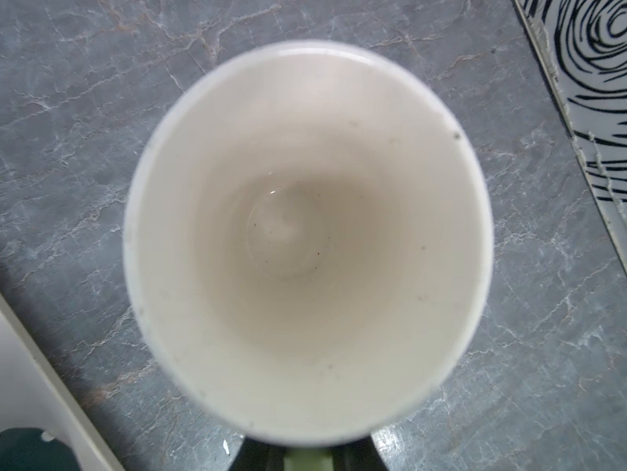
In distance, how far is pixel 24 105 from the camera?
0.645 feet

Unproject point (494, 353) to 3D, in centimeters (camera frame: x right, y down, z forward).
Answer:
(13.9, 8.5, 20.7)

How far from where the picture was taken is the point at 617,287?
222mm

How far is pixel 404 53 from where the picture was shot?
0.755 feet

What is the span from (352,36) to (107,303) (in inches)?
11.00

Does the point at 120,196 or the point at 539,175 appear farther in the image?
the point at 539,175

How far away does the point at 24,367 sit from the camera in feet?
0.567

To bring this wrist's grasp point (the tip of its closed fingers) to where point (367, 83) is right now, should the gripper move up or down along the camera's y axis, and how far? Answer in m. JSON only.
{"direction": "up", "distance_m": 0.082}

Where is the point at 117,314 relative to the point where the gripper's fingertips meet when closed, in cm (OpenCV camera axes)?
(-13.8, 0.3, 9.0)

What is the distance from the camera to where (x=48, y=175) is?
0.192m

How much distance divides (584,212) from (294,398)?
0.290 meters

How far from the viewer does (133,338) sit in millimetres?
184

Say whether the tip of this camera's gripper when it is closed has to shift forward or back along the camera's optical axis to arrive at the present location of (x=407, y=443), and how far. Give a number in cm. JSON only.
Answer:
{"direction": "forward", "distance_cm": 9.9}

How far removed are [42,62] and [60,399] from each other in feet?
0.785

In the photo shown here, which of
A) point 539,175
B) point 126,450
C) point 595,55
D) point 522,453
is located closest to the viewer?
point 126,450

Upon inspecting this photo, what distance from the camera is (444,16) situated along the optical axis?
23.8 cm

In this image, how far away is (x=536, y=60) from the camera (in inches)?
9.46

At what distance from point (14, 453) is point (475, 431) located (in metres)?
0.316

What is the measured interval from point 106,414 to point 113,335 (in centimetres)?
4.9

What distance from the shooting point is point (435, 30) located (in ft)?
0.774

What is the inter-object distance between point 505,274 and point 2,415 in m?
0.375

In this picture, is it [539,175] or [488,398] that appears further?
[539,175]

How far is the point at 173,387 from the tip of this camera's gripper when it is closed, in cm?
13.9

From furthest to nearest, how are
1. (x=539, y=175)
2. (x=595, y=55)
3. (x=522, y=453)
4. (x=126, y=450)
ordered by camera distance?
(x=595, y=55) > (x=539, y=175) > (x=522, y=453) > (x=126, y=450)

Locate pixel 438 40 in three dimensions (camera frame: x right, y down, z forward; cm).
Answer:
(11.0, -16.1, 23.5)

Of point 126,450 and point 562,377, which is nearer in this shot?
point 126,450

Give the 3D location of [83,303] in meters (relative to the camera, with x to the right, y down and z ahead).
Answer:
(-0.166, 0.046, 0.184)
